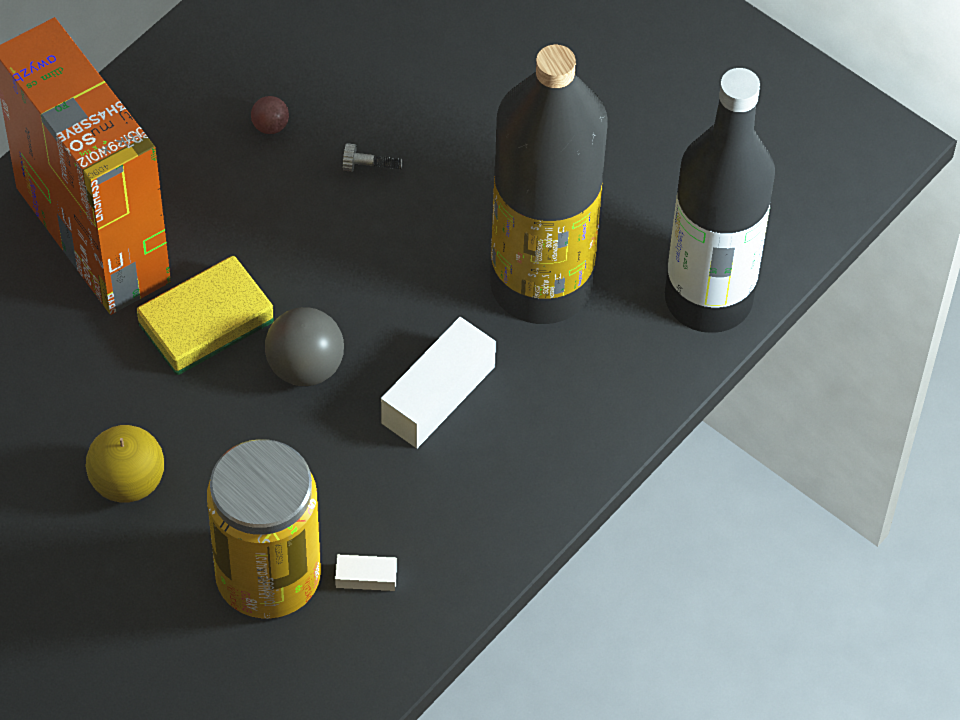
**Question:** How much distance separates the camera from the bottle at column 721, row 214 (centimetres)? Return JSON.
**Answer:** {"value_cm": 256}

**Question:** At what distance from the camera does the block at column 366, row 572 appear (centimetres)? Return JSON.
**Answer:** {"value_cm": 257}

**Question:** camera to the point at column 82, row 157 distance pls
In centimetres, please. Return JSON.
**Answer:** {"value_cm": 255}

